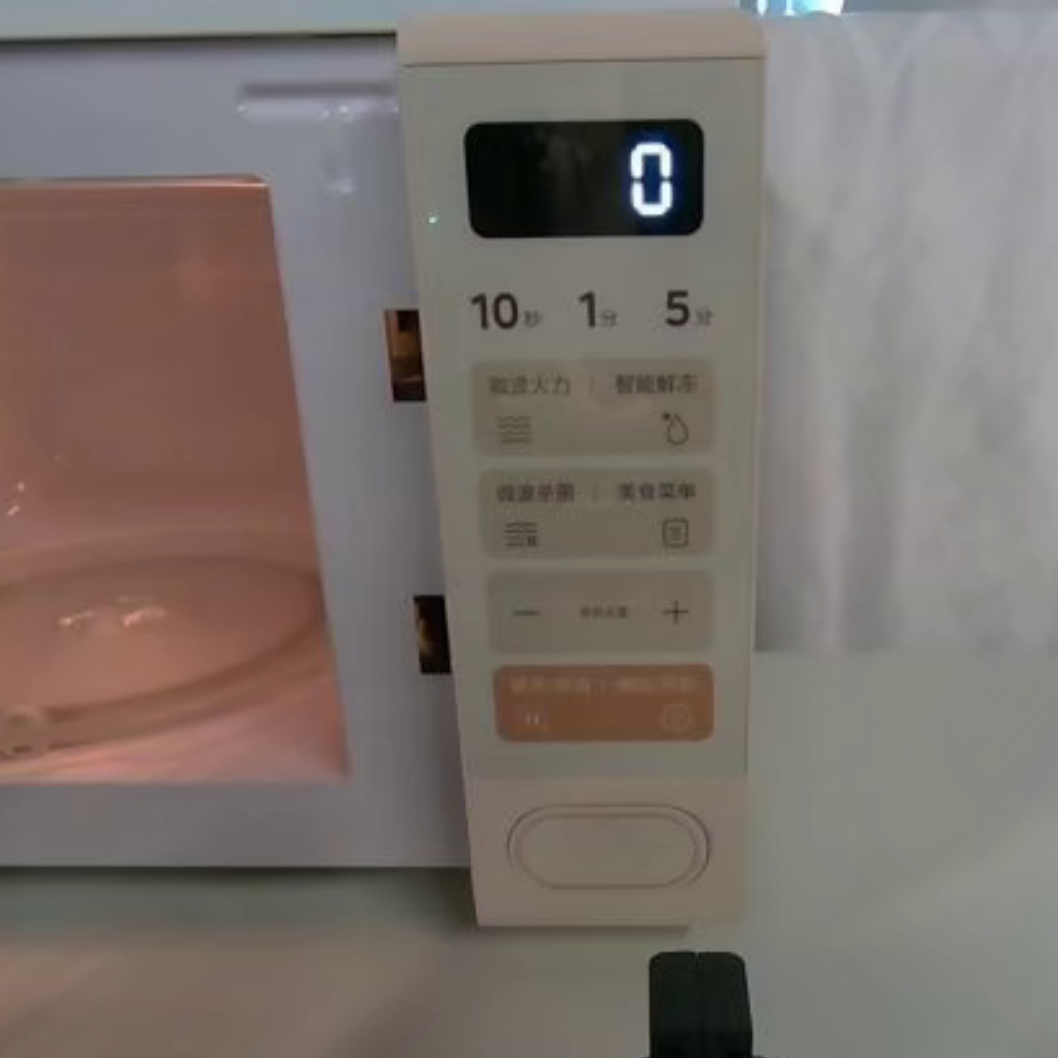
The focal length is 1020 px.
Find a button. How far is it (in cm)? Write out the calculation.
Position in the image: (570, 847)
Edge pixels: (510, 847), (707, 847)
Apparent span = 707 - 510 = 197 px
Real span ≈ 5.6 cm
Distance from the camera = focal length * real span / apparent span = 1020 * 5.6 / 197 = 29.0 cm
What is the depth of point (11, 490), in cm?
55.1
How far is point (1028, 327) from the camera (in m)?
0.53
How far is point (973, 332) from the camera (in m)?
0.53
